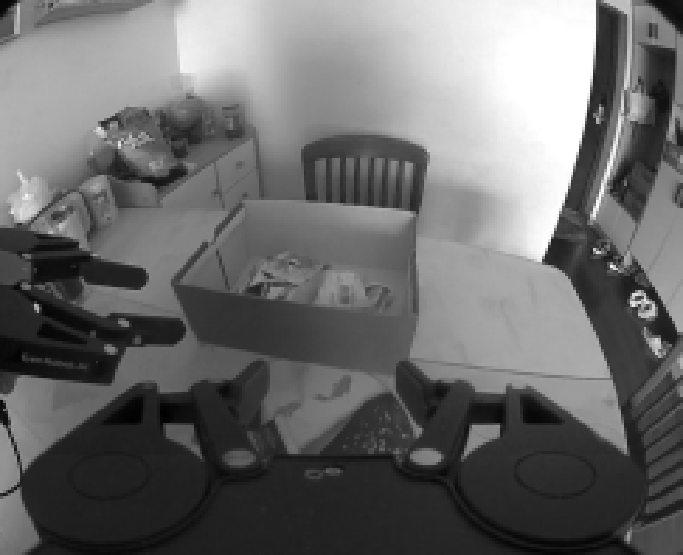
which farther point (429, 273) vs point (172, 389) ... point (429, 273)
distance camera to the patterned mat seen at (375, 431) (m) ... 0.313
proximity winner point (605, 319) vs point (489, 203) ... point (489, 203)
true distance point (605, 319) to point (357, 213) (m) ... 1.935
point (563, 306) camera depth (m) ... 0.442
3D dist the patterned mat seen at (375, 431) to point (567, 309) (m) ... 0.392
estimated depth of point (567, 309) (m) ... 0.436
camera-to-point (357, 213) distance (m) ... 0.458
